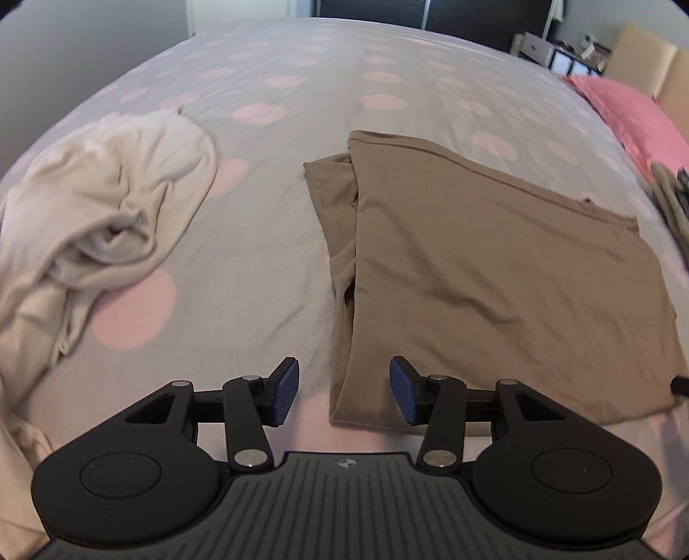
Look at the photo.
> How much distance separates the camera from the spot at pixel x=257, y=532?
That's 0.040 m.
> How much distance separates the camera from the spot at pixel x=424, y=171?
That's 0.292 m.
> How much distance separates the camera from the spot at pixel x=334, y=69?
That's 0.523 m.
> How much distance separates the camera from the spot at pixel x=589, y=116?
That's 0.685 m.
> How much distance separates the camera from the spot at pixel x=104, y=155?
That's 0.253 m.
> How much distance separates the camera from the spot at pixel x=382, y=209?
That's 0.247 m.
